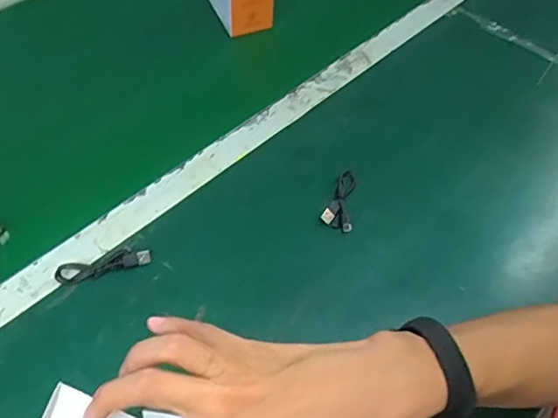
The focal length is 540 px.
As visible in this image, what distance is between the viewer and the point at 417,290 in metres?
0.546

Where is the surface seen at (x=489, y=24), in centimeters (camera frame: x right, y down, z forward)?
(30.5, -26.7, 78.3)

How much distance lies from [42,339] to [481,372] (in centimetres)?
37.4

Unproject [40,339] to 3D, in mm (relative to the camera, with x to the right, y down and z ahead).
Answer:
(-216, 119, 491)

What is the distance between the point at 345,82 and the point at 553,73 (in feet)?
0.900

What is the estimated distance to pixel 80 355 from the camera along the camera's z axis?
49.2 centimetres

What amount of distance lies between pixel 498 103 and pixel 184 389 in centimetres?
55.9

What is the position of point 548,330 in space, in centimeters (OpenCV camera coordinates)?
(19.7, 8.8, 39.5)

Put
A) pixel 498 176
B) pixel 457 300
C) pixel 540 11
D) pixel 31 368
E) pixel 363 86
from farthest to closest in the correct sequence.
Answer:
pixel 540 11
pixel 363 86
pixel 498 176
pixel 457 300
pixel 31 368

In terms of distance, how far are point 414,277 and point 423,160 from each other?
0.504ft

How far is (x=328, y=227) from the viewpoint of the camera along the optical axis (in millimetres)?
576

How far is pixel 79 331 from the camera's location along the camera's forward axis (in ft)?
1.639

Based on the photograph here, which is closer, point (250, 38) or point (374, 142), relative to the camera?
point (374, 142)

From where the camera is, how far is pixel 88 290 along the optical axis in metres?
0.517

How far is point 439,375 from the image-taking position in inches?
13.14

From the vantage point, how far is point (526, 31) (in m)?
0.926

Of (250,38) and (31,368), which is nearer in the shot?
(31,368)

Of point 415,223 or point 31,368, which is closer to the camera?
point 31,368

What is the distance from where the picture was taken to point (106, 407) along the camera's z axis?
1.015ft

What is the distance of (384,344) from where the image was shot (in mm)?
342

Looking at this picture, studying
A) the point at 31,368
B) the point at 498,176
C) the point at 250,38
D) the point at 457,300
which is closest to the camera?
the point at 31,368

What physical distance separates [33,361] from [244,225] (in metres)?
0.235

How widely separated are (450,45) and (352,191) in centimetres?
31.9
